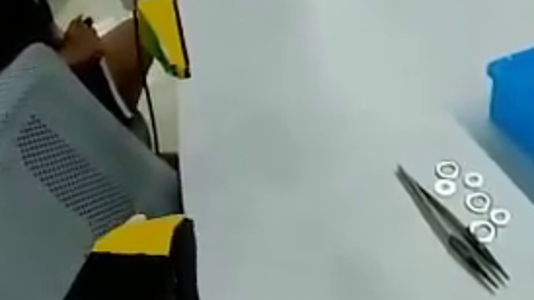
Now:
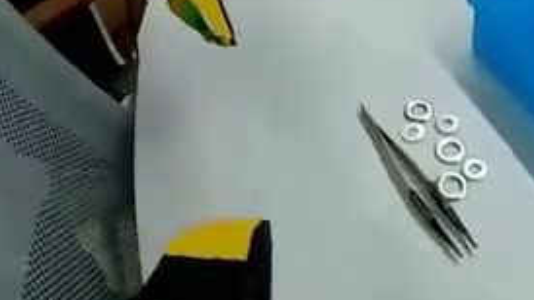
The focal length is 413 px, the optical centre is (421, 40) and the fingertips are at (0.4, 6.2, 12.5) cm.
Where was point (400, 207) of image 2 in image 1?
[440, 250]
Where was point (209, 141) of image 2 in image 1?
[253, 197]
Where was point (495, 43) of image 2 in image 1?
[510, 109]
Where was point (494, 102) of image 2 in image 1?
[511, 160]
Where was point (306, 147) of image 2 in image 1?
[344, 202]
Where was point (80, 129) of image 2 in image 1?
[127, 182]
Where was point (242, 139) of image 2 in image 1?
[286, 196]
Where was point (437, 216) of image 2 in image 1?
[474, 255]
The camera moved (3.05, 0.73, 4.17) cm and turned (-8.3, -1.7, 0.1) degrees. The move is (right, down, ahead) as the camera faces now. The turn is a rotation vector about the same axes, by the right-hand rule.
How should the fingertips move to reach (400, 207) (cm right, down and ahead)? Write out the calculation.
Match in image 1: (440, 250)
Lens distortion: too large to triangulate
Estimated depth ≈ 21.5 cm
Right of the camera ≈ -1.2 cm
Down from the camera ≈ 9.2 cm
Offset = (right, down, depth) - fingertips = (-1.2, 9.2, 21.5) - (0.4, 6.2, 12.5) = (-1.6, 3.0, 9.0) cm
Between the fingers? no
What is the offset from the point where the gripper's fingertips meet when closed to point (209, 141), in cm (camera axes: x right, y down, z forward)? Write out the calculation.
Match in image 1: (253, 197)
Lens distortion: too large to triangulate
Estimated depth ≈ 24.6 cm
Right of the camera ≈ -14.3 cm
Down from the camera ≈ 6.8 cm
Offset = (right, down, depth) - fingertips = (-14.3, 6.8, 24.6) - (0.4, 6.2, 12.5) = (-14.7, 0.6, 12.1) cm
Between the fingers? no
